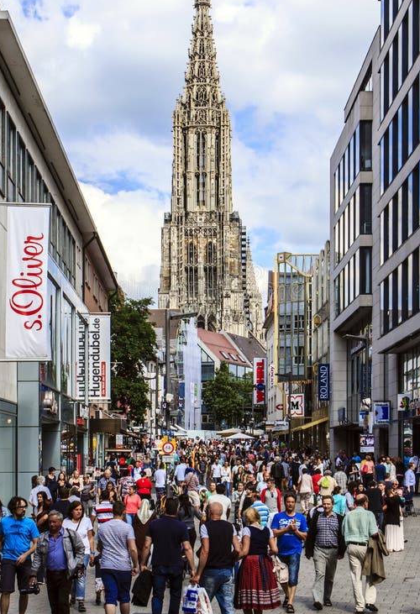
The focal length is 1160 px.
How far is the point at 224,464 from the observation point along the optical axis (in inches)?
1537

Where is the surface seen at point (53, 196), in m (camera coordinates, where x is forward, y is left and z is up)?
(39.98, 5.40, 3.82)

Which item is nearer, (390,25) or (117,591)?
(117,591)

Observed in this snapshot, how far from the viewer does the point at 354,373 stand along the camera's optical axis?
2549 inches

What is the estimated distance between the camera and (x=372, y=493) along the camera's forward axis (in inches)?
900

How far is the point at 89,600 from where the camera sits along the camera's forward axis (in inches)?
662

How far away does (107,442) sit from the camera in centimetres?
6376

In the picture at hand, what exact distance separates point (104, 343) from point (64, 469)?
9798mm

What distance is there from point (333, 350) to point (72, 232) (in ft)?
81.3

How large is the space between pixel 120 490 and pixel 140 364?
130 feet

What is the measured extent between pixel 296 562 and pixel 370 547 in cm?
115

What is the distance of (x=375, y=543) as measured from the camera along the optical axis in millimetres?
14961

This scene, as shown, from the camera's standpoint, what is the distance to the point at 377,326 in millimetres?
51096

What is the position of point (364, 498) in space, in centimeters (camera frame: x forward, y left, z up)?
(1522, -201, -250)

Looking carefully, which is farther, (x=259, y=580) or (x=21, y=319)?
(x=21, y=319)

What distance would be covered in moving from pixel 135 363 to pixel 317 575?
2021 inches

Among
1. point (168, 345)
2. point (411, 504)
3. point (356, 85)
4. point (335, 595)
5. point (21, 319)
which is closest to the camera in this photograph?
point (335, 595)

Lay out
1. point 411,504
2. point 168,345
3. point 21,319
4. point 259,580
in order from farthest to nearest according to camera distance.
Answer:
point 168,345
point 411,504
point 21,319
point 259,580

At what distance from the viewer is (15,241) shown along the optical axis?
27.8 meters

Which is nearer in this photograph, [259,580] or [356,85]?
[259,580]

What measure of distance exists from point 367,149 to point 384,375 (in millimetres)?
10844

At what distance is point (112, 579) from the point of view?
13059 millimetres

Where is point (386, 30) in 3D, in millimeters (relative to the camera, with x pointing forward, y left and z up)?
(48943, -7493, 11709)
